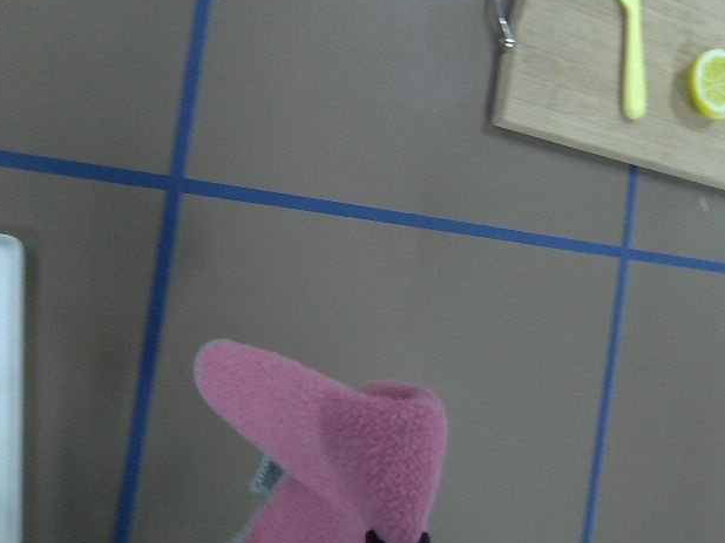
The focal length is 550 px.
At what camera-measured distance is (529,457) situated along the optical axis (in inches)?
18.69

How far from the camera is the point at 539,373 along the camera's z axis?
0.476 m

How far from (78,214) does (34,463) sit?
0.160 m

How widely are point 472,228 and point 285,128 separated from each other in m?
0.169

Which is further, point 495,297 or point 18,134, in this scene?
point 495,297

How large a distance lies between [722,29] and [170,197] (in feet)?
1.750

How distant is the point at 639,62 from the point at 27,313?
0.518 meters

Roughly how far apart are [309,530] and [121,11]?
337mm

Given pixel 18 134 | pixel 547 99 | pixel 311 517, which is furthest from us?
pixel 547 99

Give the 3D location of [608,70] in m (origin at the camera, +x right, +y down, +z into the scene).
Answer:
(0.213, -0.174, 0.474)

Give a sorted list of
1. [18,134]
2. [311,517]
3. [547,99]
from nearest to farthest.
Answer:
[311,517]
[18,134]
[547,99]

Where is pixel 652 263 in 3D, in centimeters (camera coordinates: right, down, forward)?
(27.5, -0.8, 51.8)

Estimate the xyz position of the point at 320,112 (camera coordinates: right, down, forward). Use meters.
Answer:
(-0.031, -0.117, 0.400)

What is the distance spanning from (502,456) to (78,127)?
408 mm

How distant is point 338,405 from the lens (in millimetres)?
158

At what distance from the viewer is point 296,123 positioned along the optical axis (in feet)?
1.293

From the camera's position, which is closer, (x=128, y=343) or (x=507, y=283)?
(x=128, y=343)

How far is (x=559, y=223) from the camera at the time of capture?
18.83 inches

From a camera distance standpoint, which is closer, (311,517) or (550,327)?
(311,517)

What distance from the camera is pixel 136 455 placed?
0.362m

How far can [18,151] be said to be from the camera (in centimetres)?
33.3

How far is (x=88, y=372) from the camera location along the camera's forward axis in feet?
1.149

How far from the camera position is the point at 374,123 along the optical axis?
416 millimetres
